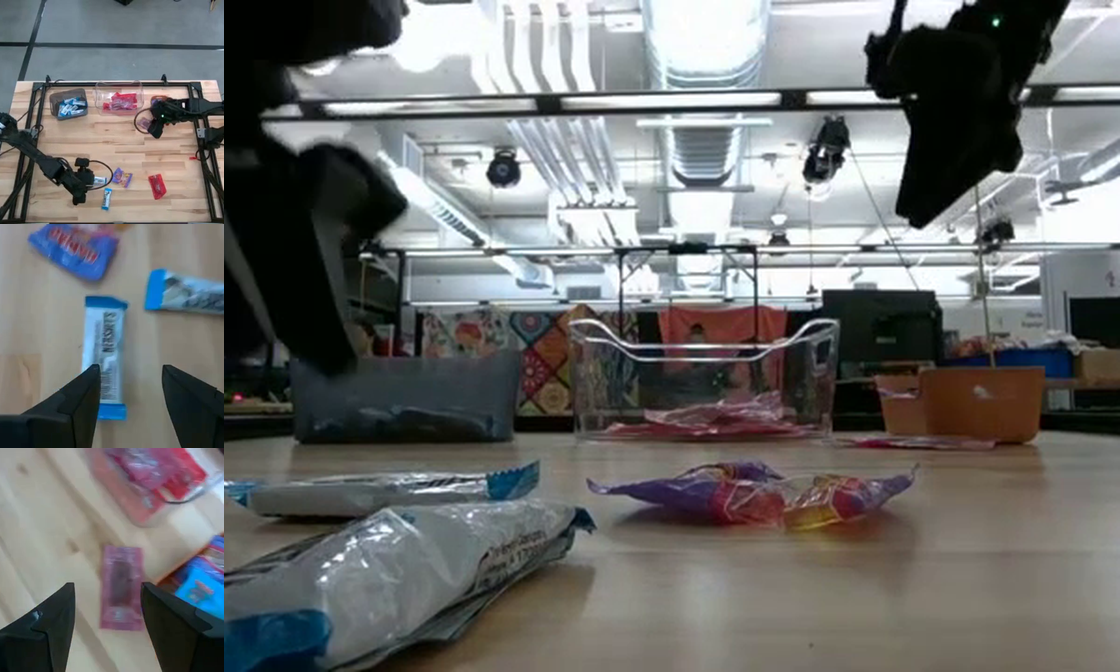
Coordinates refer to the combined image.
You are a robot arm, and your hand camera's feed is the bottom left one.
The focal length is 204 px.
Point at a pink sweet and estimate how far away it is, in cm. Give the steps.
Position in the image: (121, 594)
Endpoints: (121, 629), (124, 546)
Size in pixels = sqrt((124 - 121)**2 + (629 - 546)**2) = 83 px
Actual size ~ 11.2 cm
Depth = focal length * actual size / size in pixels = 204 * 11.2 / 83 = 27.5 cm
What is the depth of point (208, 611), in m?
0.229
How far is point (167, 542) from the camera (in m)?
0.288
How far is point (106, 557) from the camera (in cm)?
28.0
